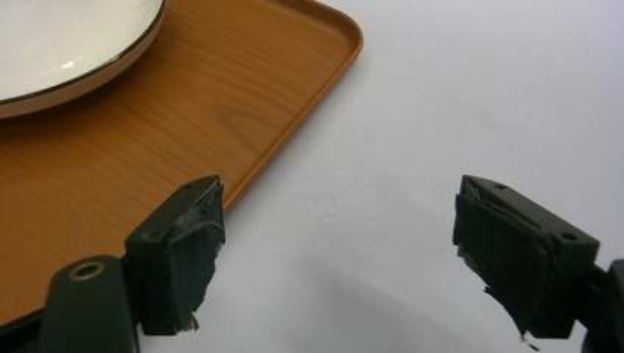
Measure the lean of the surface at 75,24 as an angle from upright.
89 deg.
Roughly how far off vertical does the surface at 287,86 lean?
90 deg.
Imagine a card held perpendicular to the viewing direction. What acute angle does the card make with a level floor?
32 deg.
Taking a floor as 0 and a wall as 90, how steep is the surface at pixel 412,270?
0 deg.
